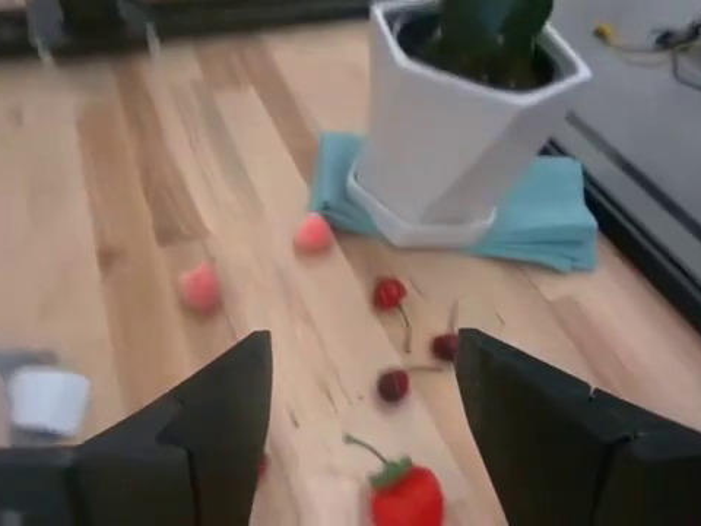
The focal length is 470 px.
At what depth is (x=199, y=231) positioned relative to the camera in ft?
1.194

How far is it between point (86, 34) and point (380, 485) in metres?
0.509

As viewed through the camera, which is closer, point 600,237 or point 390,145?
point 390,145

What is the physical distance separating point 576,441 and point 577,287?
35.2 centimetres

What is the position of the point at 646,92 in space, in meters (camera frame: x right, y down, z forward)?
(1.414, -0.818, 2.353)

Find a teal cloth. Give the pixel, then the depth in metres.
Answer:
(552,212), 0.394 metres

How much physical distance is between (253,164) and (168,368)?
0.201 meters

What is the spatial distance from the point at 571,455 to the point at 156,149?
0.422m

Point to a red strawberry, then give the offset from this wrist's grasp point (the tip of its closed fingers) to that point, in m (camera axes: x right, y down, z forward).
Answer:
(406, 494), offset (0.025, 0.100, 0.135)

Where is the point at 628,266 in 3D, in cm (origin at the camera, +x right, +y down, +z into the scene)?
(23.1, 0.3, 40.8)

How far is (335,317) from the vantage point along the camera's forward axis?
13.21 inches

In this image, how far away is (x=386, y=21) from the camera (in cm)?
31.5

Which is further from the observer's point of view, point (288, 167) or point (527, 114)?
point (288, 167)

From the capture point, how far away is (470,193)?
339 millimetres

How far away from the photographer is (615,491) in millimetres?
59

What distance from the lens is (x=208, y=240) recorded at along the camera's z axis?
36.0 cm

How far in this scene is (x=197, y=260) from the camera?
0.347m

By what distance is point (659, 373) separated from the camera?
0.349 m

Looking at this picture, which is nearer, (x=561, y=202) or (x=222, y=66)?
(x=561, y=202)
